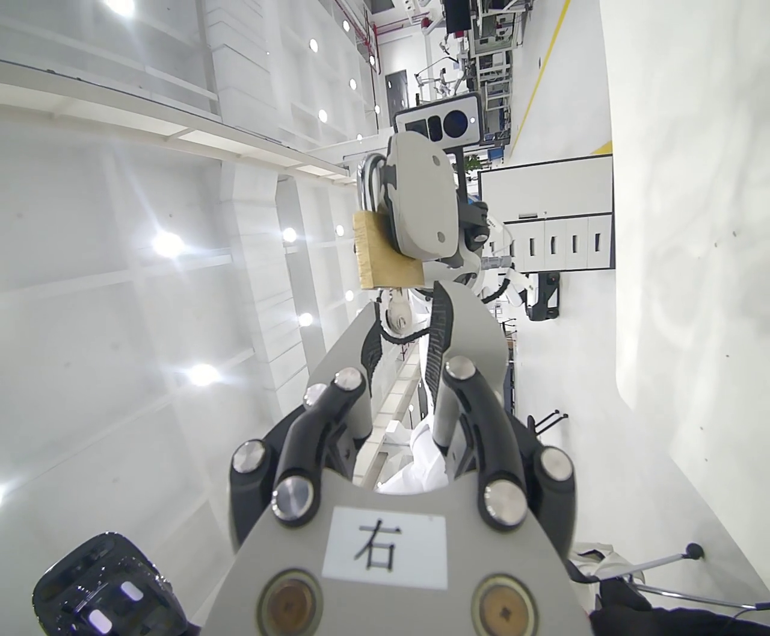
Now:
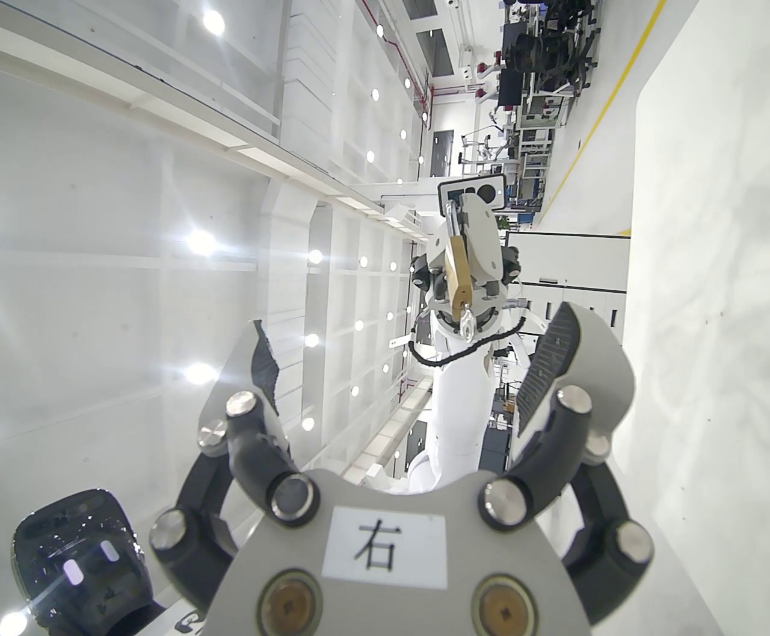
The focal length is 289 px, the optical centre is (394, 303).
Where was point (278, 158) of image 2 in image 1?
[224, 136]
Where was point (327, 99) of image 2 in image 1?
[263, 59]
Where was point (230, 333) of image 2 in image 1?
[221, 330]
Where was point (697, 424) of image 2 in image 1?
[712, 350]
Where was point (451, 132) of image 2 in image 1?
[403, 73]
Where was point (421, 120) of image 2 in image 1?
[369, 64]
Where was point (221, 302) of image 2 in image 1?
[204, 302]
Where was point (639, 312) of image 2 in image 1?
[632, 233]
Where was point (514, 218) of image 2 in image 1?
[484, 155]
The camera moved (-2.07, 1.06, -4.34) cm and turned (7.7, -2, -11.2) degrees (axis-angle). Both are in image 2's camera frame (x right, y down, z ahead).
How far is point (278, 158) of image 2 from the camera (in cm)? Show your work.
Match in image 1: (224, 136)
Lens distortion: too large to triangulate
Depth ~ 313.3 cm
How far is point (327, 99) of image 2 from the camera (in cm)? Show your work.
Match in image 1: (263, 59)
Lens distortion: too large to triangulate
Depth ~ 385.4 cm
